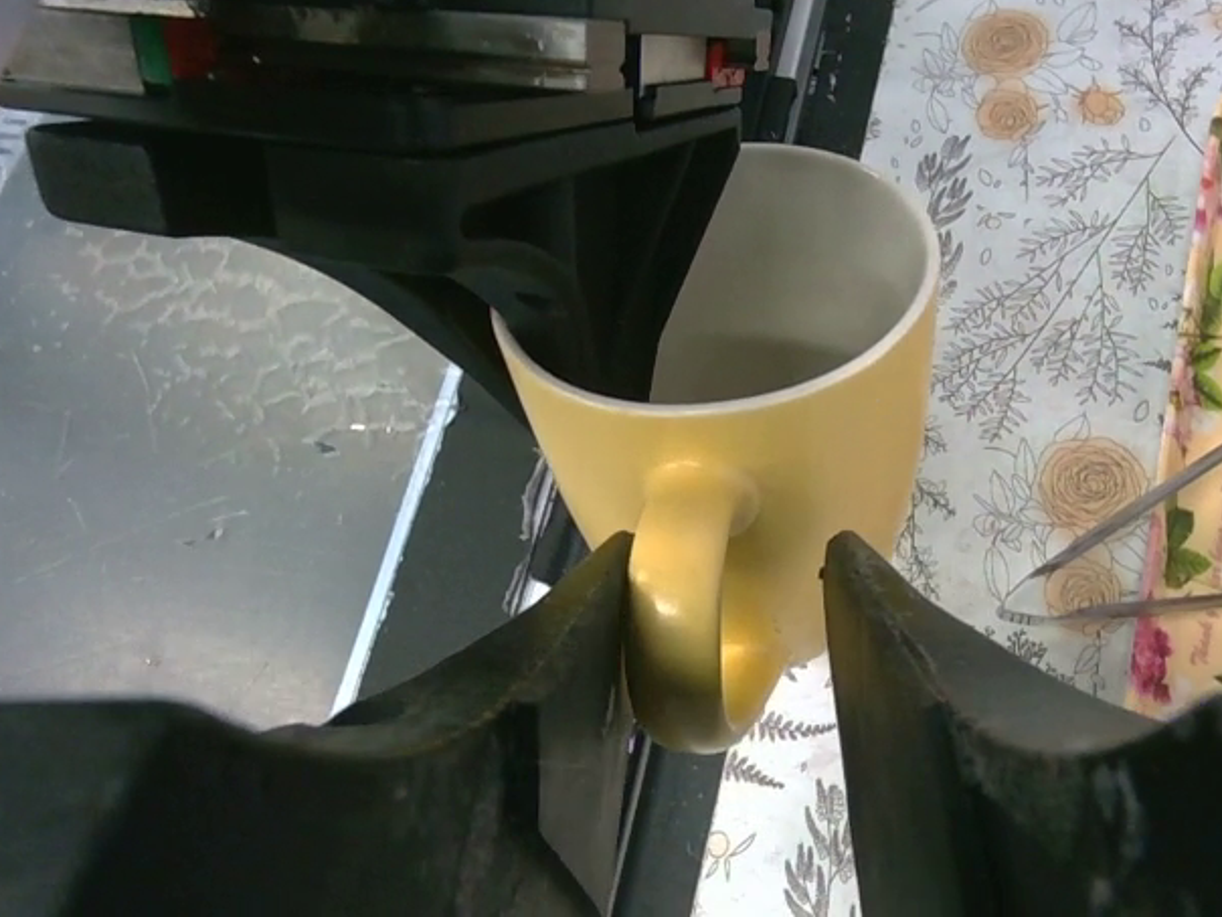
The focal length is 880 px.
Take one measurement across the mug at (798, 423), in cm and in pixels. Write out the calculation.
Real size: about 7.2 cm
Edge pixels: (569, 508), (930, 375)
Size in the image = sqrt((930 - 569)^2 + (508 - 375)^2) = 385 px
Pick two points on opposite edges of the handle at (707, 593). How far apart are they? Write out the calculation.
Real size: about 4.3 cm
Edge pixels: (707, 466), (707, 752)
Size in the image = 752 - 466 = 286 px
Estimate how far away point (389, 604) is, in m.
0.36
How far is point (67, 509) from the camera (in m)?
0.42
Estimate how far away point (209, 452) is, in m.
0.41
